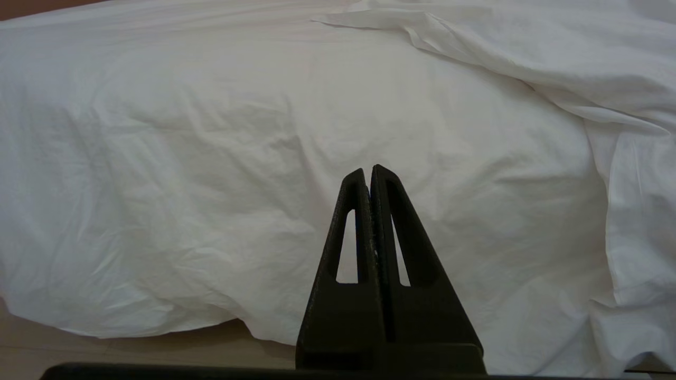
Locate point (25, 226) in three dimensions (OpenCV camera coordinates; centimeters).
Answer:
(-43.3, 4.4, 47.4)

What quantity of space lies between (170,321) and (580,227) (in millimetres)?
577

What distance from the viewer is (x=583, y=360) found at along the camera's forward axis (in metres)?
0.434

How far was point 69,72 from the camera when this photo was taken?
469 millimetres

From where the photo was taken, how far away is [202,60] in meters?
0.470

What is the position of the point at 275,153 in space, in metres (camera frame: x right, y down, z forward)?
(-0.076, -0.051, 0.426)

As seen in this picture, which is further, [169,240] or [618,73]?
[169,240]

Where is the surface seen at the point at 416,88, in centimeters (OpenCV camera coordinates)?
(10.0, -13.4, 43.0)

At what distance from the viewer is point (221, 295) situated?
1.479 feet

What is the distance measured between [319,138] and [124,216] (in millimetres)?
293

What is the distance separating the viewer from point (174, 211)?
45.4cm

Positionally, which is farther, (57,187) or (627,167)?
(57,187)

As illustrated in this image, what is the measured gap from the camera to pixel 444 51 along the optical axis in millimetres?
435

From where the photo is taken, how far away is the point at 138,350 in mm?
573

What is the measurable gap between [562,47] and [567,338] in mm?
355

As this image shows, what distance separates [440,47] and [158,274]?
48.4 cm

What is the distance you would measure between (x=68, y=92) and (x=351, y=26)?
41.3 centimetres

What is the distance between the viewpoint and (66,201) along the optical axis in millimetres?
475

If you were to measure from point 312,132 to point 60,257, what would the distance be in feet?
1.305

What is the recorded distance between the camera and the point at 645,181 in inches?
12.09
